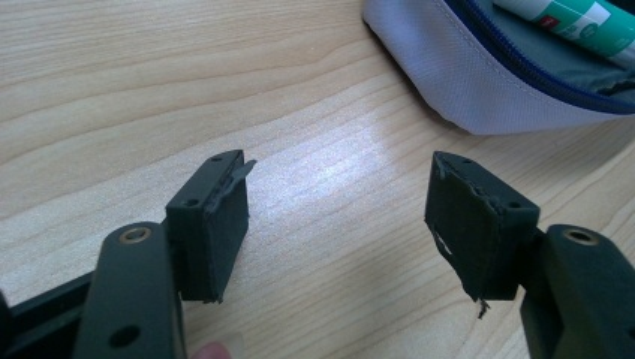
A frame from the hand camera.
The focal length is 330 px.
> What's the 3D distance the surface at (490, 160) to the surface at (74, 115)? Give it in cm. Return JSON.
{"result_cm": 17.3}
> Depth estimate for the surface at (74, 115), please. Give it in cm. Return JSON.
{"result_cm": 10.9}
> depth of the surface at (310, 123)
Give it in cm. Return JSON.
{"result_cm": 13.5}
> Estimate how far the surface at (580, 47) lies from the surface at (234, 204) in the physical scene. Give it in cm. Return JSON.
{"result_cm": 24.8}
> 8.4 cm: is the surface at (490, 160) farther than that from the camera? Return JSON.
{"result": true}
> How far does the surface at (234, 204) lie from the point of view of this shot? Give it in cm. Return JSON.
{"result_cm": 8.3}
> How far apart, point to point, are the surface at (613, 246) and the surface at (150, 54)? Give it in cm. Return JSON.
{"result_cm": 15.4}
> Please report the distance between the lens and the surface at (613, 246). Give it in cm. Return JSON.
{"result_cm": 6.6}
